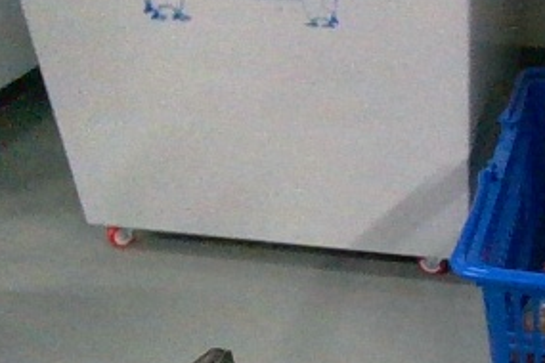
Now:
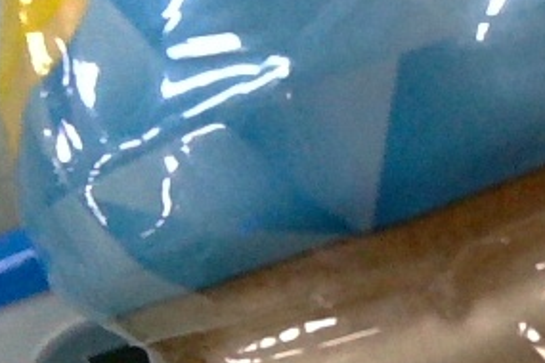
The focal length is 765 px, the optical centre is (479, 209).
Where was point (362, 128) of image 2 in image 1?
out of view
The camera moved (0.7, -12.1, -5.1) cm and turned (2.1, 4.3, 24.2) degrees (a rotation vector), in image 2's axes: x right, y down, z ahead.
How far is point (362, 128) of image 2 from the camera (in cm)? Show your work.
Same point in image 1: out of view, so can't triangulate
Depth ≈ 9.3 cm
